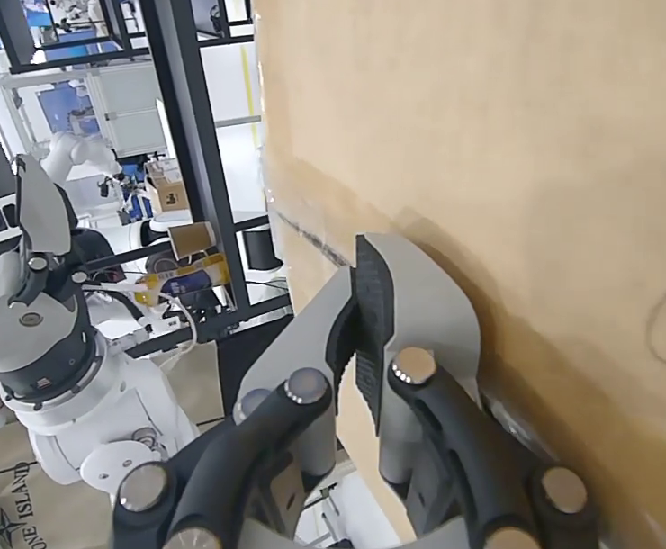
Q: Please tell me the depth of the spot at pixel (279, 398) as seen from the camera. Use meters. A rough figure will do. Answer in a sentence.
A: The distance from the camera to the spot at pixel (279, 398) is 0.09m.
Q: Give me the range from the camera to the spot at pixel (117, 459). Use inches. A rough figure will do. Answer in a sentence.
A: The z-distance from the camera to the spot at pixel (117, 459) is 13in.
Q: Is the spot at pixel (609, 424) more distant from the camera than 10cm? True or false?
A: false
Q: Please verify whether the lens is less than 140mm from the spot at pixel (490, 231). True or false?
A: true
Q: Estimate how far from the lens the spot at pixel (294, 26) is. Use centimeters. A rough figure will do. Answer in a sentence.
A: The spot at pixel (294, 26) appears at a camera distance of 12cm.
